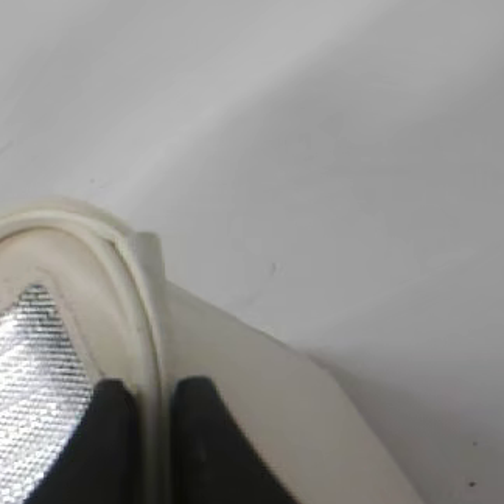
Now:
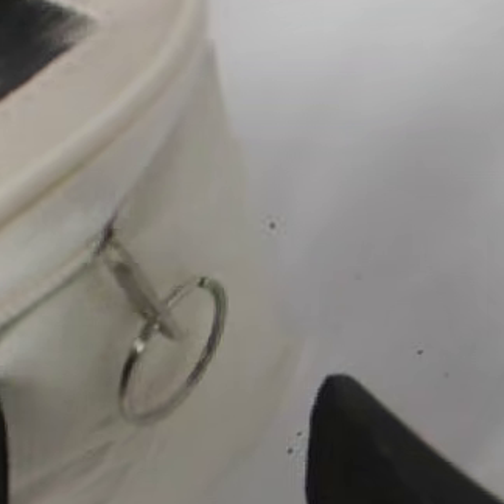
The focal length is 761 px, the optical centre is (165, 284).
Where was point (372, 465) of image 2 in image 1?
on the gripper
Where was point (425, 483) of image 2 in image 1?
on the gripper
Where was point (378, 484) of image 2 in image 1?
on the gripper
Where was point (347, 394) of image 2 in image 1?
on the gripper
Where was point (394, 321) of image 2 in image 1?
out of view
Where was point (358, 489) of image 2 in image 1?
on the gripper
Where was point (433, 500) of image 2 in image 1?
on the gripper
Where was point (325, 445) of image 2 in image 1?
on the gripper
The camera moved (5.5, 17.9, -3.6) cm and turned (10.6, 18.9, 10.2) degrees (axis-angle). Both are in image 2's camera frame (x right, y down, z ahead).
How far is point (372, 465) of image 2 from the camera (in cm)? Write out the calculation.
Same point in image 1: it moves with the camera, so can't triangulate
Depth: about 9.1 cm
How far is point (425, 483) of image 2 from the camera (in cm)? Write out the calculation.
Same point in image 1: it moves with the camera, so can't triangulate
Depth: about 8.7 cm
